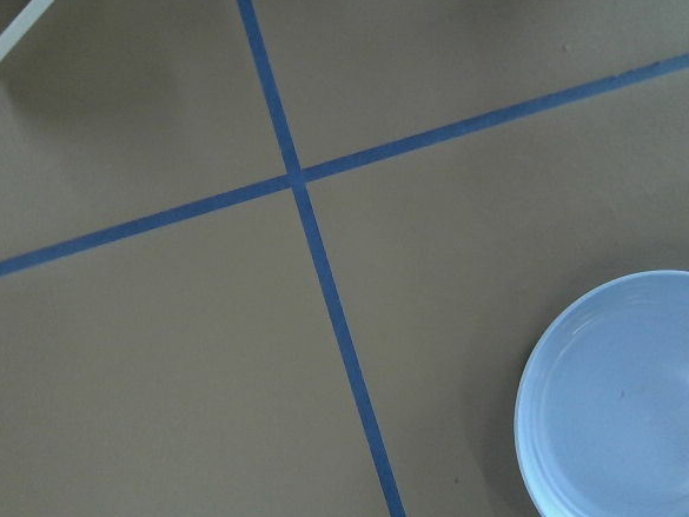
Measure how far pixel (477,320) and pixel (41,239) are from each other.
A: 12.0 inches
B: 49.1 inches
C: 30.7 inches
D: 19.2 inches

A

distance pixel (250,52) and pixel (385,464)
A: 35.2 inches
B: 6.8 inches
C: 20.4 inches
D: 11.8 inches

D

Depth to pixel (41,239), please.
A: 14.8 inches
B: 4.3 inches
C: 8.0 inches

A

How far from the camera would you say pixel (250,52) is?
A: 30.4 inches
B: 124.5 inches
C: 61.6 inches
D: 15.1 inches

D

